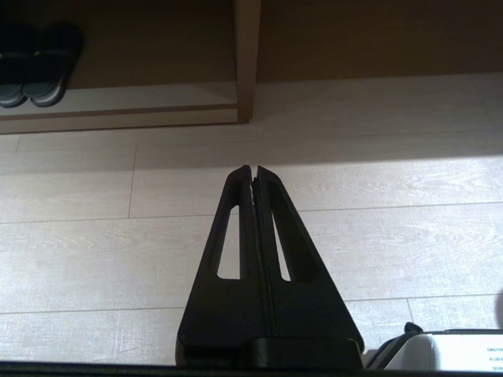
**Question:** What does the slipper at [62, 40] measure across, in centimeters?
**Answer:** 10.2 cm.

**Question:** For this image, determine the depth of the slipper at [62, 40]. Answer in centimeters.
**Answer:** 88.7 cm.

